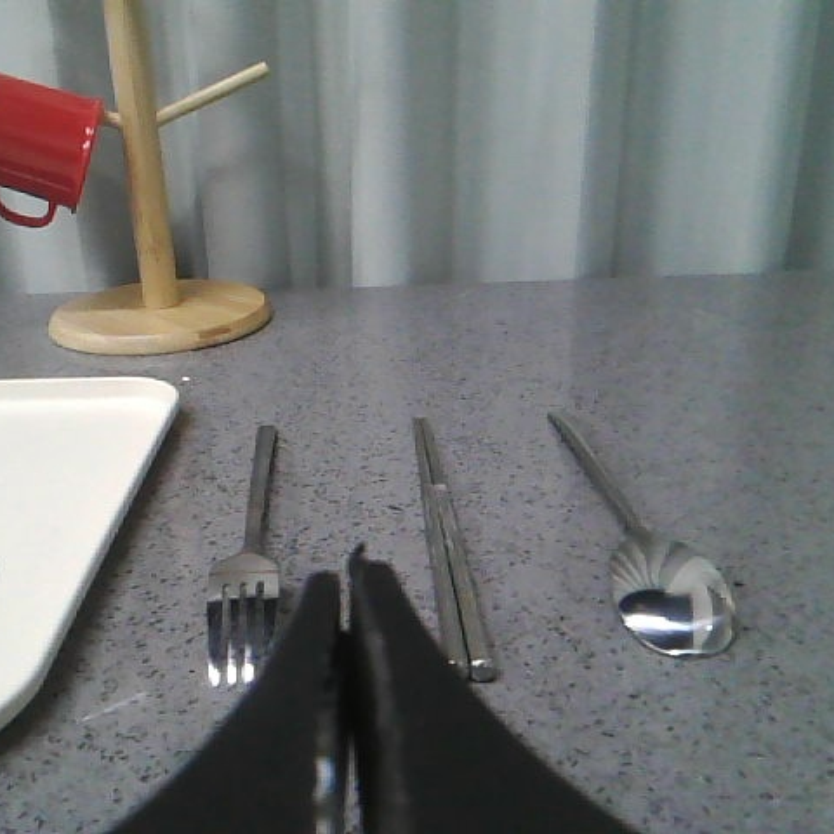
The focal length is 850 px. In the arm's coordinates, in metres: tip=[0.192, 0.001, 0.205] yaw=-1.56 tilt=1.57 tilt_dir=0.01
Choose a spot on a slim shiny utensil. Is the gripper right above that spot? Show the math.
Slim shiny utensil: pixel (675, 600)
Where the gripper would land: below the image
Offset right in the image ≈ 0.097 m
Offset up in the image ≈ 0.135 m
Image right, in the arm's axes = (cos(yaw), sin(yaw)) = (cos(-1.56), sin(-1.56)) = (0.011, -1.000)
Image up, in the arm's axes = (-sin(yaw), cos(yaw)) = (1.000, 0.011)
Move = offset right × image right + offset up × image up = 0.097 × (0.011, -1.000) + 0.135 × (1.000, 0.011) = (0.136, -0.096) m
Target = tip + move = (0.192, 0.001) + (0.136, -0.096) = (0.328, -0.095) m
Distance to move = √(0.136² + (-0.096)²) = 0.166 m
Lined up (within 0.02 m)? 0.166 ≥ 0.02, so no
